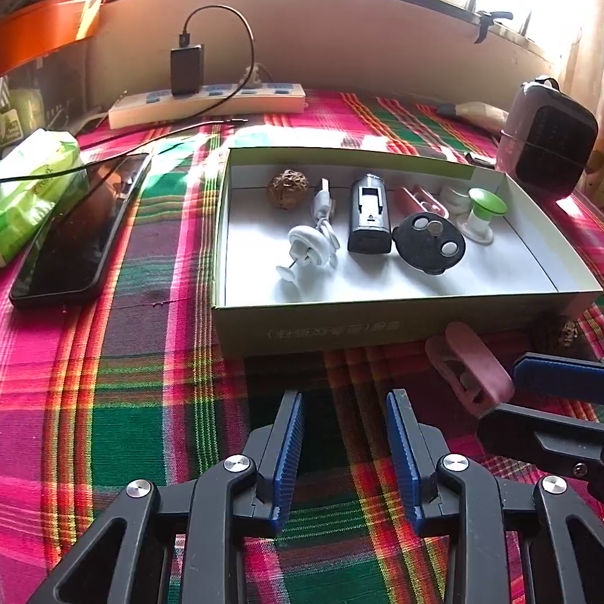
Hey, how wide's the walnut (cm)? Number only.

2.8

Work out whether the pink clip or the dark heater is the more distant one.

dark heater

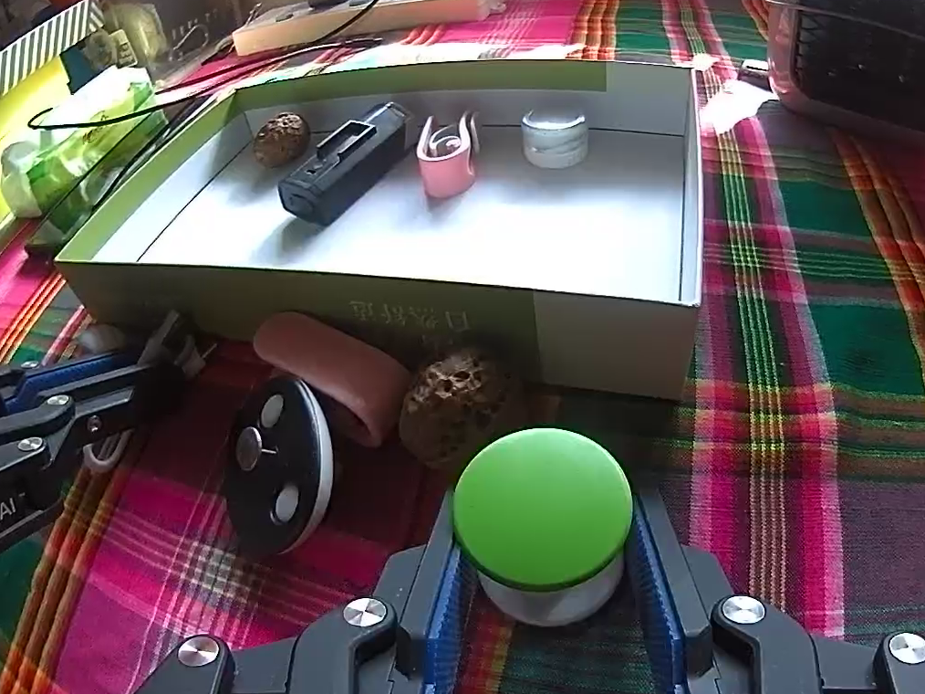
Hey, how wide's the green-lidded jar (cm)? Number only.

3.3

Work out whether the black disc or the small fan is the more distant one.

small fan

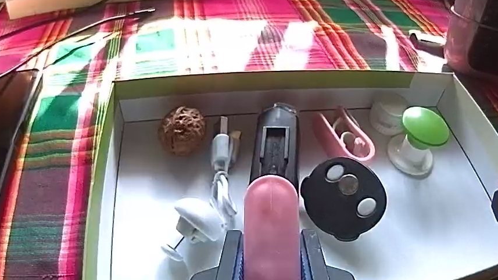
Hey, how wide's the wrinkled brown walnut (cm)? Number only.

2.8

